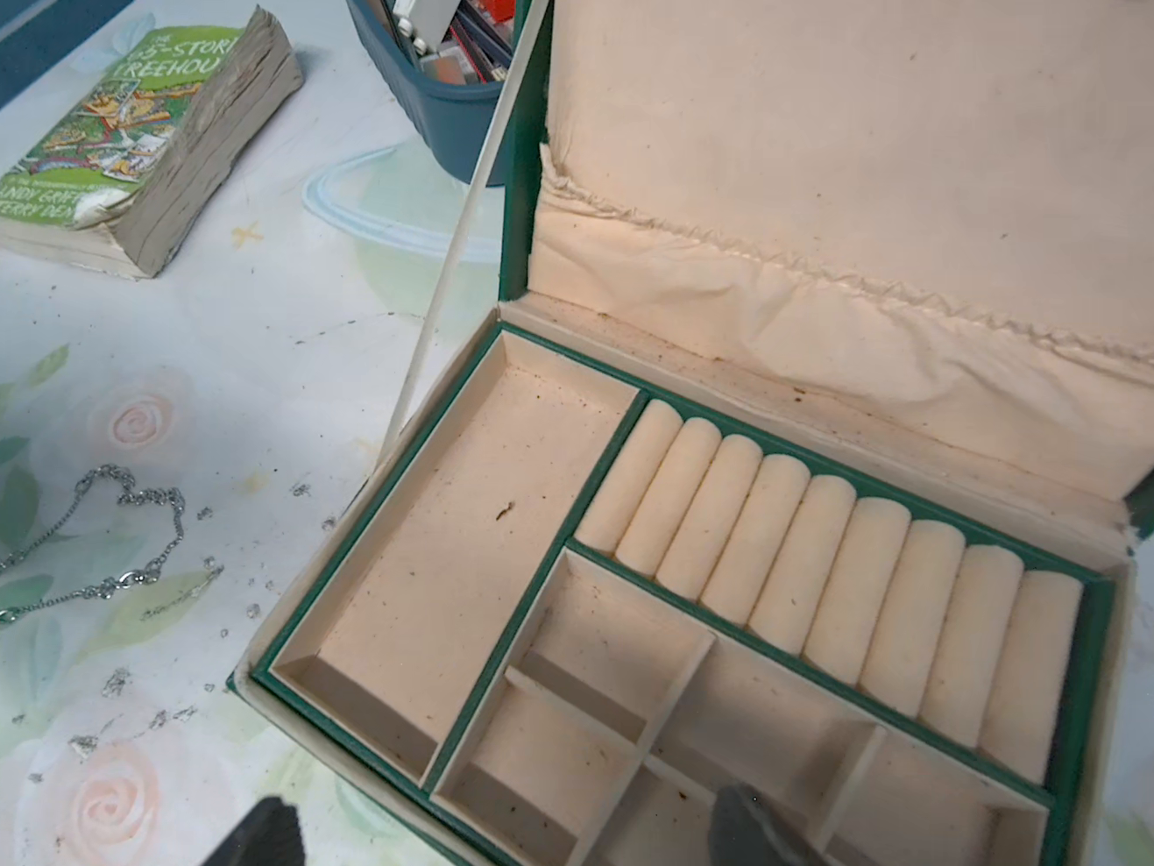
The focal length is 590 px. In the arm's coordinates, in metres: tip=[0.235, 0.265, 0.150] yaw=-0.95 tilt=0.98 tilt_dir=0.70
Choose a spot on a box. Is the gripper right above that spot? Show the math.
Box: pixel (532, 698)
Spot straight below the gripper: (531, 825)
Offset right in the picture ≈ 0.002 m
Offset up in the picture ≈ 0.033 m
Picture right, in the arm's axes = (cos(yaw), sin(yaw)) = (cos(-0.95), sin(-0.95)) = (0.582, -0.813)
Picture up, in the arm's axes = (-sin(yaw), cos(yaw)) = (0.813, 0.582)
Move = offset right * picture right + offset up * picture up = 0.002 * (0.582, -0.813) + 0.033 * (0.813, 0.582) = (0.028, 0.018) m
Goal = tip + move = (0.235, 0.265) + (0.028, 0.018) = (0.263, 0.283) m
Distance to move = sqrt(0.028^2 + 0.018^2) = 0.033 m
Lined up (within 0.02 m)? 0.033 >= 0.02, so no
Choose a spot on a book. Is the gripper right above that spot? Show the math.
Book: pixel (100, 202)
Spot straight below the gripper: (531, 825)
Offset right in the picture ≈ -0.239 m
Offset up in the picture ≈ 0.290 m
Picture right, in the arm's axes = (cos(yaw), sin(yaw)) = (cos(-0.95), sin(-0.95)) = (0.582, -0.813)
Picture up, in the arm's axes = (-sin(yaw), cos(yaw)) = (0.813, 0.582)
Move = offset right * picture right + offset up * picture up = -0.239 * (0.582, -0.813) + 0.290 * (0.813, 0.582) = (0.097, 0.363) m
Goal = tip + move = (0.235, 0.265) + (0.097, 0.363) = (0.332, 0.628) m
Distance to move = sqrt(0.097^2 + 0.363^2) = 0.376 m
Lined up (within 0.02 m)? 0.376 >= 0.02, so no
